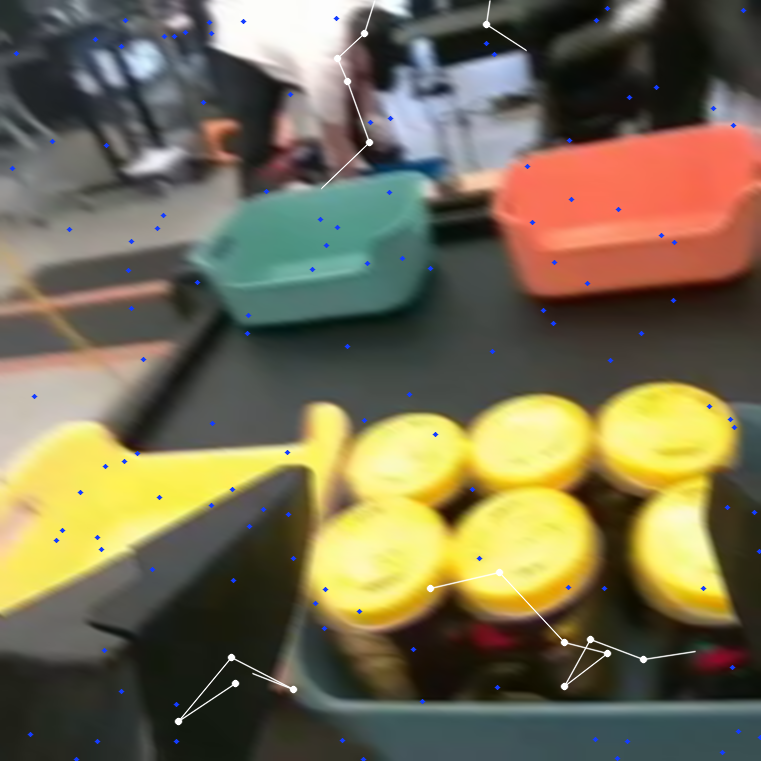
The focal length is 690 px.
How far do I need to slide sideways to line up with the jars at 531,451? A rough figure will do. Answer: 22 millimetres right, approximately.
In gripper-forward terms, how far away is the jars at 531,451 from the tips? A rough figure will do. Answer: 147 millimetres or so.
